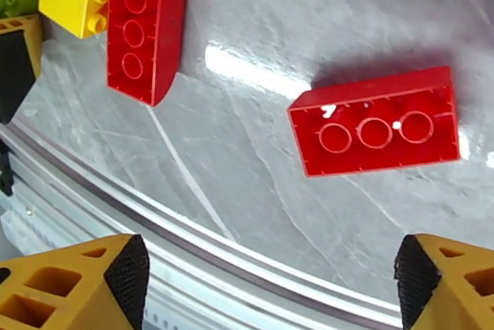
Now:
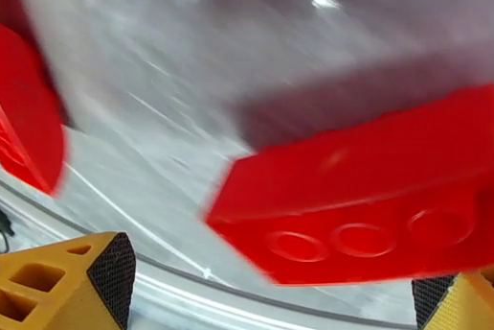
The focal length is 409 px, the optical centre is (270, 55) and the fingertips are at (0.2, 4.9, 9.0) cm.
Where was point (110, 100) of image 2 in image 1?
[225, 48]
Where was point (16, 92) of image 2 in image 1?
[167, 22]
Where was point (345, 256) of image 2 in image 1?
[362, 147]
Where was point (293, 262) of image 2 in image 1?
[328, 152]
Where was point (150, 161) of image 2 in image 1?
[231, 99]
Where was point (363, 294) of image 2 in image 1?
[342, 247]
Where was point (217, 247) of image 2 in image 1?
[247, 189]
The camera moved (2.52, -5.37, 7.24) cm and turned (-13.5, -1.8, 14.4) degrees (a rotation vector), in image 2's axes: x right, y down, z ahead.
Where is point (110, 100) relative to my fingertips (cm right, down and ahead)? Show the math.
Match in image 1: (225, 48)
Lens distortion: small
Corrected for the turn = (225, 48) rotated by (13.5, 1.8, -14.4) degrees = (224, -39)
Parallax in y = -39 - 100 = -139 px
Pixels from centre = -39 - 55 = -94 px
Depth = (focal length * move down - pixels from centre * move ahead) / parallax = (409 * (-5.37) - (-94) * 7.24) / (-139) = (-2196.33 - (-680.56)) / (-139) = -1515.77 / (-139) = 10.9 cm
Right of the camera ≈ -4.5 cm
Down from the camera ≈ 1.3 cm
From the fingertips = (right, down, depth) - fingertips = (-4.5, 1.3, 10.9) - (0.2, 4.9, 9.0) = (-4.7, -3.6, 1.9) cm
If I closed now, would that point be between the fingertips? no
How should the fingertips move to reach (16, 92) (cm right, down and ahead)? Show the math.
Match in image 1: (167, 22)
Lens distortion: too large to triangulate
Estimated depth ≈ 9.7 cm
Right of the camera ≈ -7.2 cm
Down from the camera ≈ 1.0 cm
From the fingertips = (right, down, depth) - fingertips = (-7.2, 1.0, 9.7) - (0.2, 4.9, 9.0) = (-7.4, -3.9, 0.7) cm
If I closed now, would that point be between the fingertips? no
